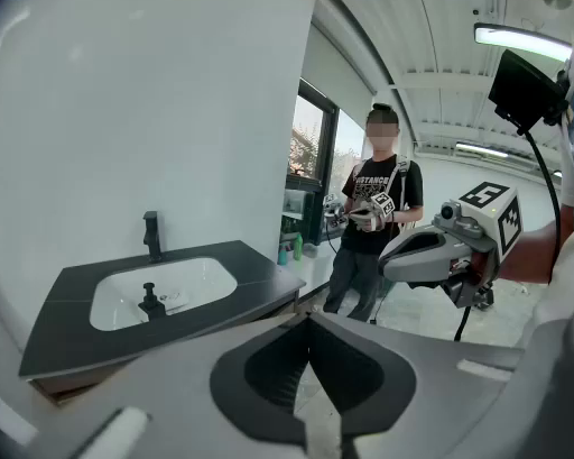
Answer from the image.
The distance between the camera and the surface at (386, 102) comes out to 161 cm.
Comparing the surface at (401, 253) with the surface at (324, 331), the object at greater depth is the surface at (401, 253).
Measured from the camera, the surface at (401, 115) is 189 cm away.
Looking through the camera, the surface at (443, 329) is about 113 cm away.
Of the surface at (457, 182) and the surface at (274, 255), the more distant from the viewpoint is the surface at (457, 182).
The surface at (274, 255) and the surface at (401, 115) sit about 270 cm from each other.
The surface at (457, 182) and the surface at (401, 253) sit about 392 cm from each other.
